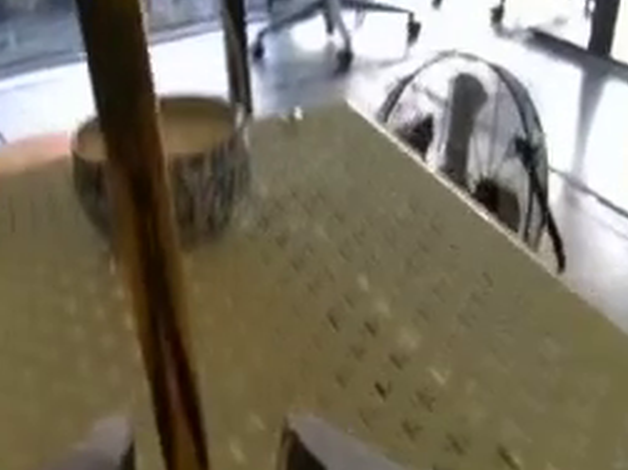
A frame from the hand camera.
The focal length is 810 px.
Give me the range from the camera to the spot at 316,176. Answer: Approximately 31.5 centimeters.
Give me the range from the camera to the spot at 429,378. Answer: Approximately 21.2 centimeters.
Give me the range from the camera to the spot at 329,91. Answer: Approximately 316.0 centimeters.
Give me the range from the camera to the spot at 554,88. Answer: Approximately 310.6 centimeters.
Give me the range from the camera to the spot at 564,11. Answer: Approximately 364.4 centimeters.
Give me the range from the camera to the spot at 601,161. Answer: Approximately 258.7 centimeters.
